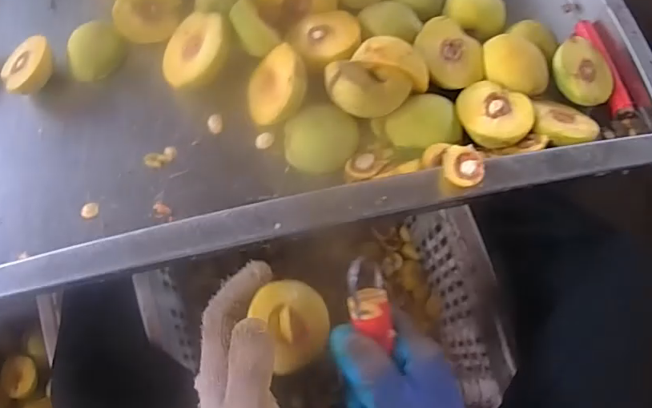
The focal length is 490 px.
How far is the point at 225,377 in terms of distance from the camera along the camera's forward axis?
0.287 meters

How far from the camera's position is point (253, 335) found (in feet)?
0.942

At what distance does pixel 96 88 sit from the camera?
0.423 m

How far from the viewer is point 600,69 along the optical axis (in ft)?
1.325

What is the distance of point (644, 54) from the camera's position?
0.395 metres

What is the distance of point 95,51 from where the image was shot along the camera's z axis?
0.414 meters

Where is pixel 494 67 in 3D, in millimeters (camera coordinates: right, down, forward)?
(147, -121, 401)

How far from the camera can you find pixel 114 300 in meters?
0.456

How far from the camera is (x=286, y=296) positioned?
0.322 metres

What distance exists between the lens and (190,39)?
40.2cm

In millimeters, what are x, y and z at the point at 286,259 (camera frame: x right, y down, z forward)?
(-60, 84, 749)

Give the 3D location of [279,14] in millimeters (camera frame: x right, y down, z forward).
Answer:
(-38, -169, 413)
